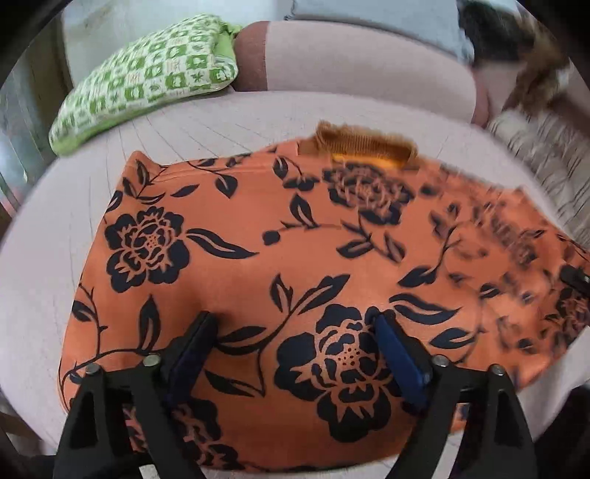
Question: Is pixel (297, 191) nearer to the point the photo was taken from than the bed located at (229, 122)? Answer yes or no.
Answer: yes

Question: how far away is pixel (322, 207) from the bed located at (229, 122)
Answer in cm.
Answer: Around 25.1cm, point to point.

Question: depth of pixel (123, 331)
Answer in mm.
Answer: The camera is 94mm from pixel (123, 331).

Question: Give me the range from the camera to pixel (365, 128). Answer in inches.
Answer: Pixel (365, 128) sits about 11.7in away.

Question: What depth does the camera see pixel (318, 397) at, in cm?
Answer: 8.6cm.

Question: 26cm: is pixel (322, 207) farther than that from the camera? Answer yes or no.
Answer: no

